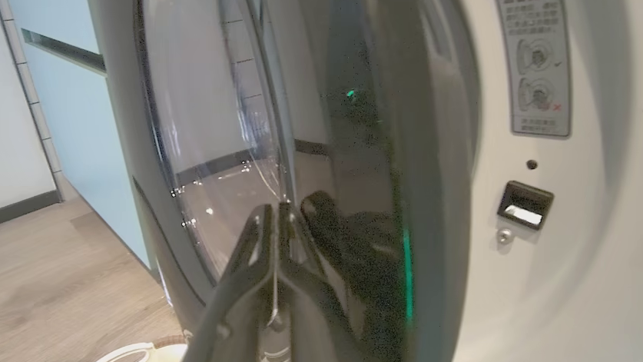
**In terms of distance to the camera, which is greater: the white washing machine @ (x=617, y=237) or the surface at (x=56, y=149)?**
surface at (x=56, y=149)

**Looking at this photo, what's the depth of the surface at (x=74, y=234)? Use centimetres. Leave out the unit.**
94.0

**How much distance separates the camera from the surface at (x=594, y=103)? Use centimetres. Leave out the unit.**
16.1

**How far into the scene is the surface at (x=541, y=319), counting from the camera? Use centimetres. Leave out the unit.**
21.0

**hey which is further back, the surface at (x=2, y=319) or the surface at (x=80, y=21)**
surface at (x=2, y=319)

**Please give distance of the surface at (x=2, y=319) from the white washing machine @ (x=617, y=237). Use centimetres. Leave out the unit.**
95.8

